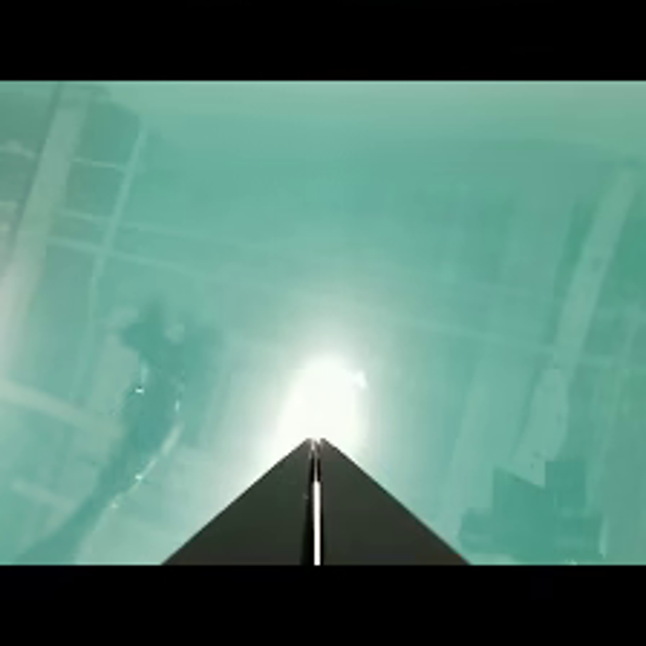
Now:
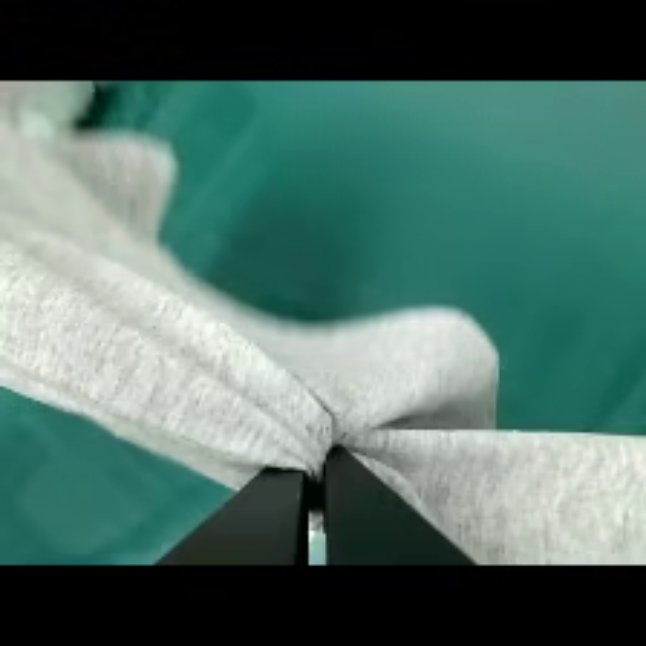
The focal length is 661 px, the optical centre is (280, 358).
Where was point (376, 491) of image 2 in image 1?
on the gripper
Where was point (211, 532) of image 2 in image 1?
on the gripper
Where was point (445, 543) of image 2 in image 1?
on the gripper
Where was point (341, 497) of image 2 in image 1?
on the gripper
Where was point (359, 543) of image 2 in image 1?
on the gripper
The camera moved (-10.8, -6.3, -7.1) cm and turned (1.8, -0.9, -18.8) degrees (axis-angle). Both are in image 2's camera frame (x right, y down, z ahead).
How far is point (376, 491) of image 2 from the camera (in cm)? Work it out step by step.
In image 1: it moves with the camera, so can't triangulate
Depth by eye ≈ 13.1 cm
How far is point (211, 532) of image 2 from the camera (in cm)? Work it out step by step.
In image 1: it moves with the camera, so can't triangulate
Depth by eye ≈ 11.5 cm
